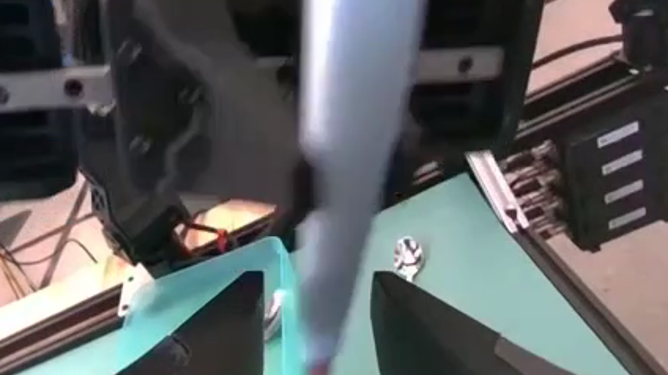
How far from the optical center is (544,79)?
653 millimetres

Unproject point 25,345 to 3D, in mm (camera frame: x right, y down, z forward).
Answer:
(-415, 213, 634)

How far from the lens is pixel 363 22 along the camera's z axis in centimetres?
7.1

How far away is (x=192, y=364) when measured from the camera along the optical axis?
0.063 meters

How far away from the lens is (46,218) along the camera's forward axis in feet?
10.412

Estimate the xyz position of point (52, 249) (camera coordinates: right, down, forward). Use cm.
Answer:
(-163.9, 36.1, 278.4)

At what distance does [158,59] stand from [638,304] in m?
1.409

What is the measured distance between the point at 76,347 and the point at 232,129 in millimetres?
623

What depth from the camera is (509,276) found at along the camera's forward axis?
466 millimetres

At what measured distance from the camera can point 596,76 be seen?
62.0 cm

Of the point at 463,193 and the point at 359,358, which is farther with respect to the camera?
the point at 463,193

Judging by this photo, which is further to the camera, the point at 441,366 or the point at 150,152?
the point at 150,152

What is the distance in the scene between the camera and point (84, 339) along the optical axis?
0.605 meters

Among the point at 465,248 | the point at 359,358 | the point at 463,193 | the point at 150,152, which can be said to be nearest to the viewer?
the point at 150,152

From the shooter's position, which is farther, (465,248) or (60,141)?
(465,248)

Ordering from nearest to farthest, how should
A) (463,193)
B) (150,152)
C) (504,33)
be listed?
1. (150,152)
2. (504,33)
3. (463,193)

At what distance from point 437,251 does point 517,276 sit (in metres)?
0.081

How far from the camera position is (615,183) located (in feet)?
2.047

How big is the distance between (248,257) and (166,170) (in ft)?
1.486

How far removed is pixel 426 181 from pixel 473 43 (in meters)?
0.439

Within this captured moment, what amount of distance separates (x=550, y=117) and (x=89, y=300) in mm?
619

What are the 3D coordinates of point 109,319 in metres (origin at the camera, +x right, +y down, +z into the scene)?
(-0.284, 0.166, 0.610)

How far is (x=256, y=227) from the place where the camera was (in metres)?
0.623
